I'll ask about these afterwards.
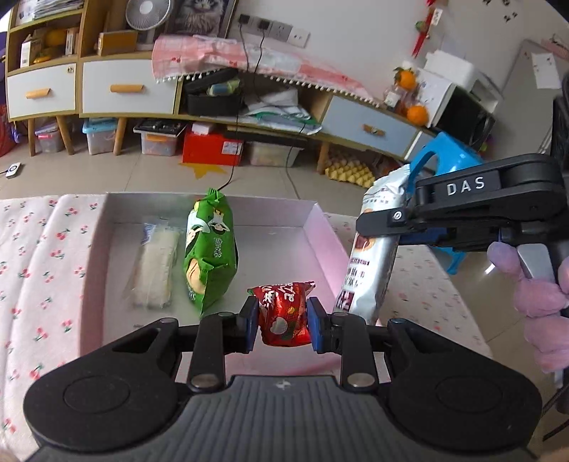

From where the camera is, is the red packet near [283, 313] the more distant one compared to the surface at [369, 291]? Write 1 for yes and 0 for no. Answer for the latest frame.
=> 0
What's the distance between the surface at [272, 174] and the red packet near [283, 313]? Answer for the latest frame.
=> They're about 956 mm apart.
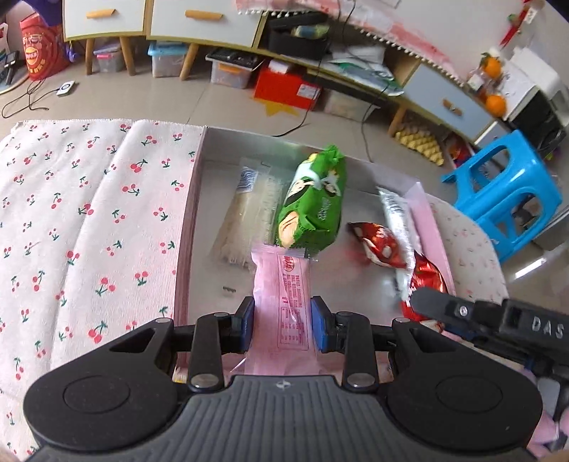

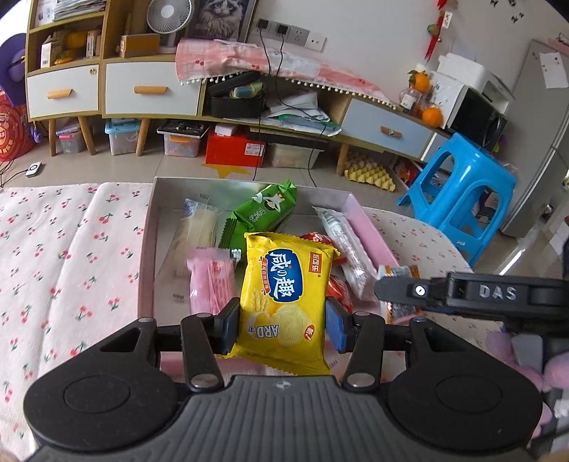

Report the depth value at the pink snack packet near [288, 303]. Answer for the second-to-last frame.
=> I'd say 145 mm.
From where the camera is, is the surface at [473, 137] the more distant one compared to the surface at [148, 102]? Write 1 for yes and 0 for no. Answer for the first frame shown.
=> 1
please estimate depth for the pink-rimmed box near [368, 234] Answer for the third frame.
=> Somewhere near 311 mm.
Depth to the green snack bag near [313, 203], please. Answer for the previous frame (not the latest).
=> Its depth is about 196 mm.
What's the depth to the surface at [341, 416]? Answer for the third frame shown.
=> About 48 mm.
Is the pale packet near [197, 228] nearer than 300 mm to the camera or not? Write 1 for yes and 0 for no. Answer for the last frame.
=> 1
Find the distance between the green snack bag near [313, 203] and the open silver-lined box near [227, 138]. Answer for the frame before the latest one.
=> Roughly 99 mm in a straight line.
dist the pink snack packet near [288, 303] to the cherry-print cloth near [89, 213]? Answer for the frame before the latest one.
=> About 187 mm apart.
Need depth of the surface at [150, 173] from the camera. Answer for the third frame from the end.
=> Roughly 840 mm.
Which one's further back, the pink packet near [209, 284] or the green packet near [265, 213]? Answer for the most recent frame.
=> The green packet, by depth.
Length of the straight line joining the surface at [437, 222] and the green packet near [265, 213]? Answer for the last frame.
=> Roughly 851 mm.
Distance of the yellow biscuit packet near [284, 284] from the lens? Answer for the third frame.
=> Close to 137 mm.
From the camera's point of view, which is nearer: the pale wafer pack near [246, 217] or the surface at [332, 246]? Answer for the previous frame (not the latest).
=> The pale wafer pack near [246, 217] sits closer.
